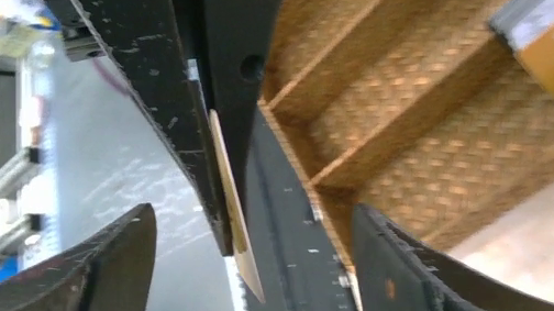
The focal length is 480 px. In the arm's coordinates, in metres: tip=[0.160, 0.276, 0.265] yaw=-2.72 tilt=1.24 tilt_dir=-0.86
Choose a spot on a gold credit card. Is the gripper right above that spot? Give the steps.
Gold credit card: at (241, 247)
Going straight down, the gripper lands at: (482, 249)
Error right in the image: about -0.024 m
Error up in the image: about -0.009 m
Image right, in the arm's axes = (cos(yaw), sin(yaw)) = (cos(-2.72), sin(-2.72)) = (-0.912, -0.409)
Image up, in the arm's axes = (-sin(yaw), cos(yaw)) = (0.409, -0.912)
Move = error right * image right + error up * image up = -0.024 * (-0.912, -0.409) + (-0.009) * (0.409, -0.912) = (0.018, 0.018) m
New position = tip + move = (0.160, 0.276) + (0.018, 0.018) = (0.178, 0.294) m
Distance to move = sqrt(0.018^2 + 0.018^2) = 0.025 m
Lined up (within 0.02 m)? 0.025 >= 0.02, so no
